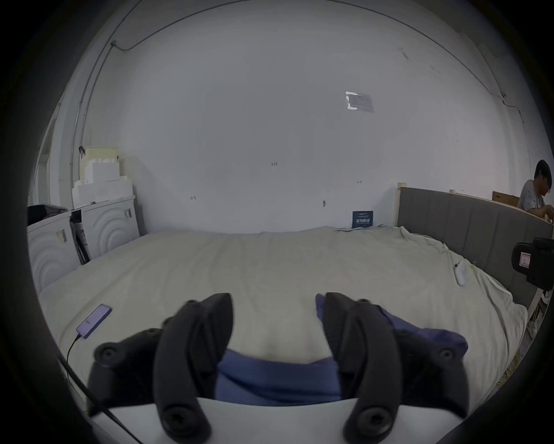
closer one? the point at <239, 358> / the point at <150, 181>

point at <239, 358>

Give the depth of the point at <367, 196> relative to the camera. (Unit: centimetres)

109.0

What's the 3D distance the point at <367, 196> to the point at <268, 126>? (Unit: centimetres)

87.7

